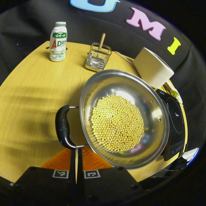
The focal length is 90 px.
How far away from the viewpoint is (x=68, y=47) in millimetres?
393

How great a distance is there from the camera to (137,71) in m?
0.482

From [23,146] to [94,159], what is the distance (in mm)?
161

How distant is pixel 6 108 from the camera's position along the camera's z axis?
133 mm

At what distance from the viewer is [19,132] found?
129mm

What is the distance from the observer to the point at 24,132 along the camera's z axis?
136 millimetres

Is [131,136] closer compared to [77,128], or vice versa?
[77,128]

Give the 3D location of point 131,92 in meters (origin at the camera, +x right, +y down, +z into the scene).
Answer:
(0.103, -0.042, 0.310)

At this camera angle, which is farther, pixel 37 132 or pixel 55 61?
pixel 55 61

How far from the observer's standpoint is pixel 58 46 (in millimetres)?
235

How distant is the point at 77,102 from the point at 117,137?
0.486 ft

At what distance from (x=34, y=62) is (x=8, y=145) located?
0.341 m

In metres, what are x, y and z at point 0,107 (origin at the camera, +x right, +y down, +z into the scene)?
(-0.260, 0.013, 0.123)

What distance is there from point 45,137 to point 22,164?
0.100 meters

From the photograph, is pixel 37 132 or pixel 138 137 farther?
pixel 138 137

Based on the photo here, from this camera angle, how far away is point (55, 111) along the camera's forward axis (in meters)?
0.198

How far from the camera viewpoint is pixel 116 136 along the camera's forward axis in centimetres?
22.4
